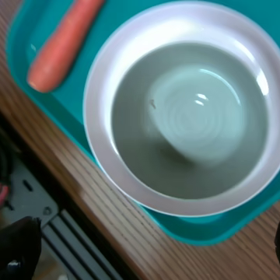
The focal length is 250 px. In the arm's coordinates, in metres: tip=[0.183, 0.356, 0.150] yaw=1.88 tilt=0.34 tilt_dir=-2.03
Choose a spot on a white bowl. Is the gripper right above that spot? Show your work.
White bowl: at (192, 117)
Going straight down, the gripper lands at: (198, 146)
Gap right in the image ≈ -0.007 m
Gap up in the image ≈ 0.027 m
Image right, in the arm's axes = (cos(yaw), sin(yaw)) = (cos(1.88), sin(1.88)) = (-0.304, 0.953)
Image up, in the arm's axes = (-sin(yaw), cos(yaw)) = (-0.953, -0.304)
Move = gap right · image right + gap up · image up = -0.007 · (-0.304, 0.953) + 0.027 · (-0.953, -0.304) = (-0.024, -0.015) m
Target = tip + move = (0.183, 0.356) + (-0.024, -0.015) = (0.159, 0.341) m
Distance to move = √((-0.024)² + (-0.015)²) = 0.028 m
Lined up (within 0.02 m)? 0.028 ≥ 0.02, so no
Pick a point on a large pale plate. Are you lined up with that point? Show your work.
Large pale plate: at (102, 168)
Going straight down, the gripper lands at: (198, 146)
Gap right in the image ≈ -0.092 m
Gap up in the image ≈ -0.024 m
Image right, in the arm's axes = (cos(yaw), sin(yaw)) = (cos(1.88), sin(1.88)) = (-0.304, 0.953)
Image up, in the arm's axes = (-sin(yaw), cos(yaw)) = (-0.953, -0.304)
Move = gap right · image right + gap up · image up = -0.092 · (-0.304, 0.953) + (-0.024) · (-0.953, -0.304) = (0.051, -0.080) m
Target = tip + move = (0.183, 0.356) + (0.051, -0.080) = (0.234, 0.276) m
Distance to move = √(0.051² + (-0.080)²) = 0.095 m
Lined up (within 0.02 m)? 0.095 ≥ 0.02, so no
